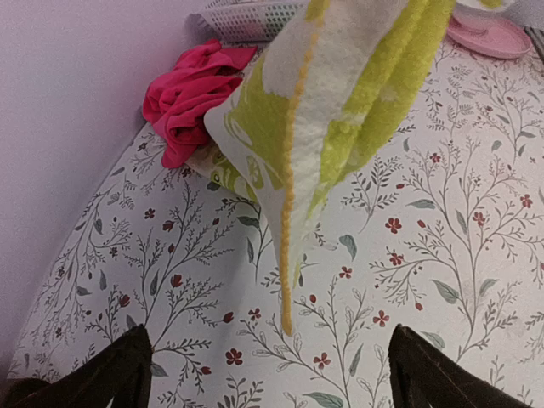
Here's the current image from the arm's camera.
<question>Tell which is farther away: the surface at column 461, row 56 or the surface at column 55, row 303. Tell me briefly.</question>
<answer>It's the surface at column 461, row 56.</answer>
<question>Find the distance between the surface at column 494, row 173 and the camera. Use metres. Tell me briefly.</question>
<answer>Roughly 0.264 m.</answer>
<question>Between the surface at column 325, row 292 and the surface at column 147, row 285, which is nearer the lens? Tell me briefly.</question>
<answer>That would be the surface at column 325, row 292.</answer>
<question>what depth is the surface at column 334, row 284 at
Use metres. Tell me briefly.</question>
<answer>Approximately 0.253 m.</answer>
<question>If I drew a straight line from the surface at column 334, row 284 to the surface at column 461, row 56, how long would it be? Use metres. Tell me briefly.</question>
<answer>Roughly 0.448 m.</answer>
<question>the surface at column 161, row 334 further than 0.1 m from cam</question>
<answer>yes</answer>
